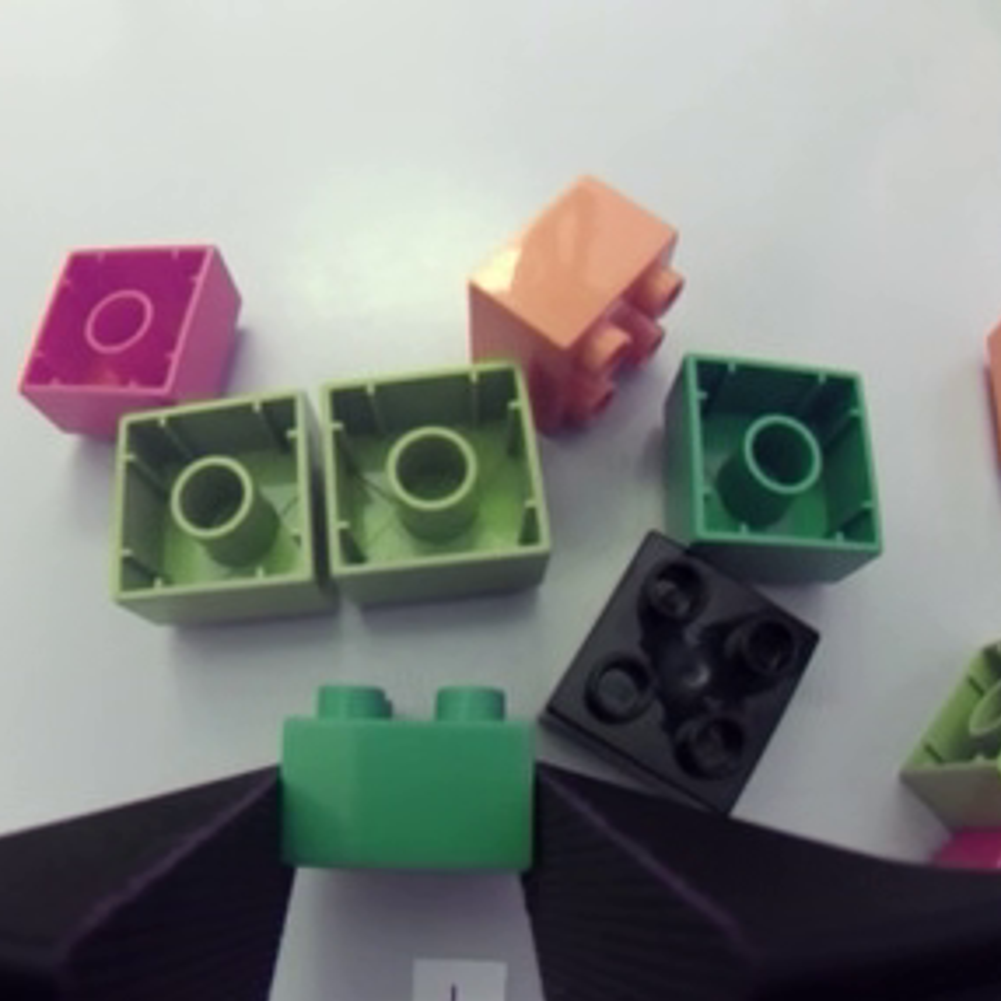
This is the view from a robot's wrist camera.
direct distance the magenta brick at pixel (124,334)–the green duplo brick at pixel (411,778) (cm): 9.7
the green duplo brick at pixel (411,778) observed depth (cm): 9.3
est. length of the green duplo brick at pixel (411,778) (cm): 3.1
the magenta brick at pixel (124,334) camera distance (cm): 13.7
